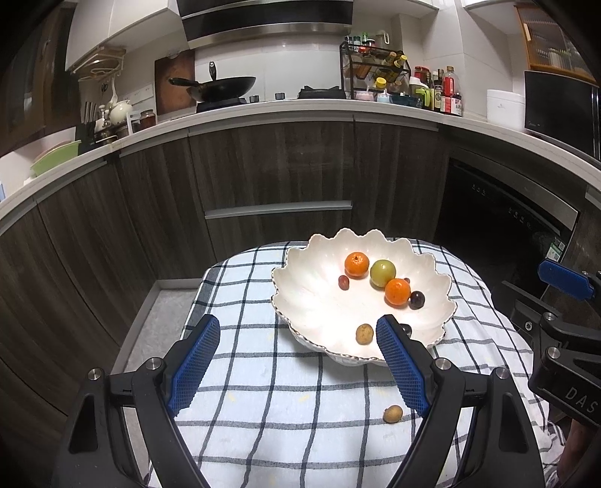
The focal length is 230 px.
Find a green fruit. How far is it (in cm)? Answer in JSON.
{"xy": [383, 273], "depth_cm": 37.5}
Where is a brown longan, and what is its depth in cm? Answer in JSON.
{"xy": [364, 333], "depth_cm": 29.9}
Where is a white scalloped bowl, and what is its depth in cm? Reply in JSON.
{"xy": [300, 296], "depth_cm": 37.6}
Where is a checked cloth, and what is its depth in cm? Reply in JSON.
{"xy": [263, 413], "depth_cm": 23.2}
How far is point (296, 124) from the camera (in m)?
0.694
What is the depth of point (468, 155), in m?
0.590
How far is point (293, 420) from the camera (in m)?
0.225
